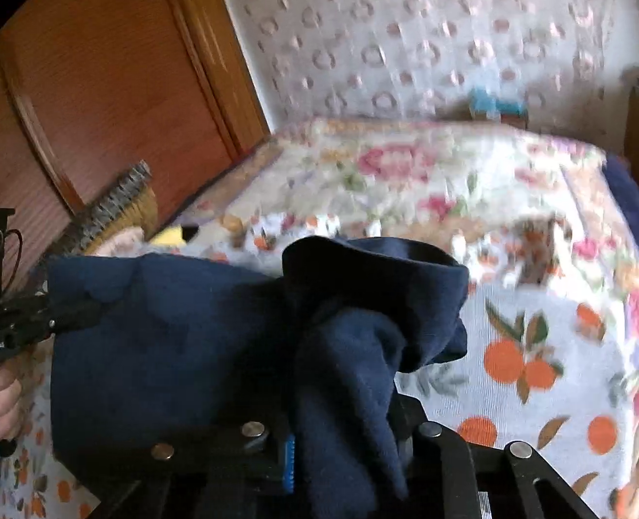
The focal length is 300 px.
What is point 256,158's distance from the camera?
120.3 cm

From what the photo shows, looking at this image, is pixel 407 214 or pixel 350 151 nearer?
pixel 407 214

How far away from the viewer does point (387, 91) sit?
172.6 cm

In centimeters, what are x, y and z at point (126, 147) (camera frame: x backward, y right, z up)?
(-87.6, -63.7, 39.6)

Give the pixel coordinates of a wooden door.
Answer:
[99,86]

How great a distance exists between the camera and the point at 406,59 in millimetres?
1537

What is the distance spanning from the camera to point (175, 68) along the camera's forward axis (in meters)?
0.973

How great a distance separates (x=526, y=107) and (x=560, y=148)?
0.780 meters

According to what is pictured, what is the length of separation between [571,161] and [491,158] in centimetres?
30.5

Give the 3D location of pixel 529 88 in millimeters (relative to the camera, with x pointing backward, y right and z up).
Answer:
(-1305, 1122, 1021)

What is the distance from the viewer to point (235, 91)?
1919 millimetres

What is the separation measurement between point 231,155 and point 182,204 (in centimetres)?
36.0

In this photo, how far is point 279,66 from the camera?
1.861 m

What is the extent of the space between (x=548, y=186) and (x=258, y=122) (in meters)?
1.987

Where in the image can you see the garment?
(187, 340)

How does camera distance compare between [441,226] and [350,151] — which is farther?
[350,151]

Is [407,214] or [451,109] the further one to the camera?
[451,109]

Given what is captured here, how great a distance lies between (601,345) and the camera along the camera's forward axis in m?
0.317

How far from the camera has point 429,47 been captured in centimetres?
143.3
